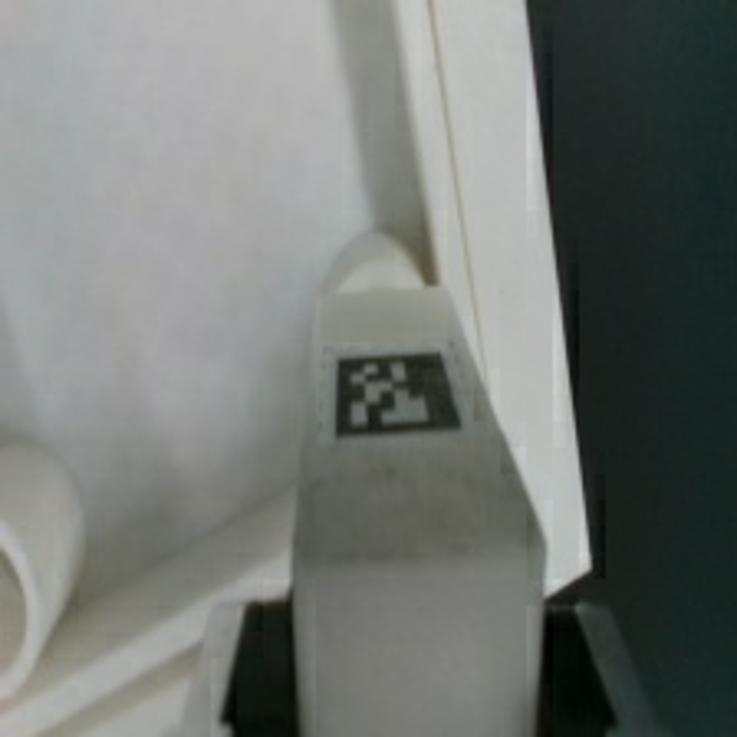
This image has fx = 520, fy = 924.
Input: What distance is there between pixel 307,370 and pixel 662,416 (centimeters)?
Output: around 11.2cm
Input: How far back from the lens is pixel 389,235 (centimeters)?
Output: around 15.1cm
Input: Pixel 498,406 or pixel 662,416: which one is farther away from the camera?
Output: pixel 662,416
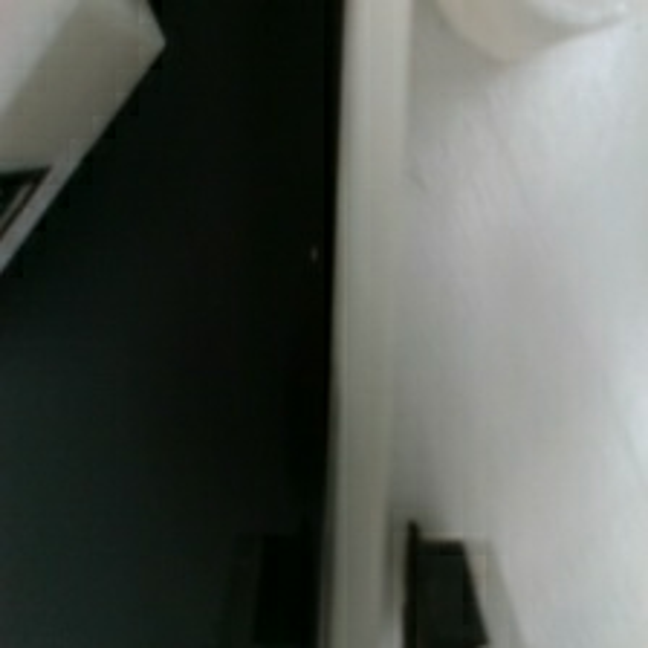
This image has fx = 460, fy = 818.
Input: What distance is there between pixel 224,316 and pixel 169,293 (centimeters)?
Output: around 1.1cm
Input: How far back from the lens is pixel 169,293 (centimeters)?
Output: around 8.7cm
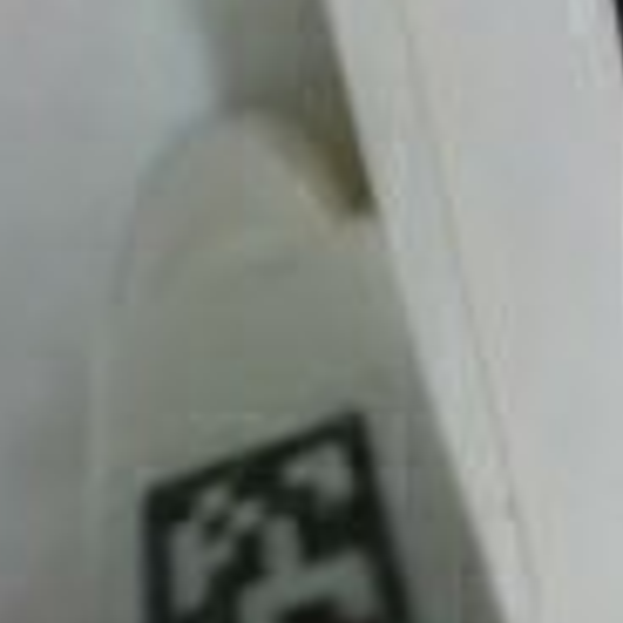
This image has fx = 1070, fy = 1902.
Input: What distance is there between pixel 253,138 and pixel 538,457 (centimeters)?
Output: around 4.1cm
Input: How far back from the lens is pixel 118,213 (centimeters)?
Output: around 13.9cm
